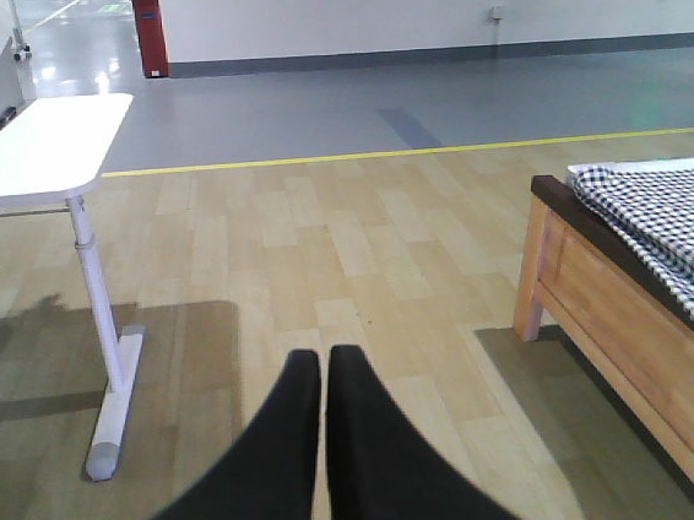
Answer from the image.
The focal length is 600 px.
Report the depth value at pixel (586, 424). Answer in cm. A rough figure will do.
135
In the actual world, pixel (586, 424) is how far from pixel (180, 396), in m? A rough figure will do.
0.91
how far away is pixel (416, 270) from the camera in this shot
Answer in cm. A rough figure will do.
193
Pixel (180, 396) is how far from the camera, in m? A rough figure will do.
1.43
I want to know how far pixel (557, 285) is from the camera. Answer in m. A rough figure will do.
1.41
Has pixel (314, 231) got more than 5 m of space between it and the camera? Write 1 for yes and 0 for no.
0
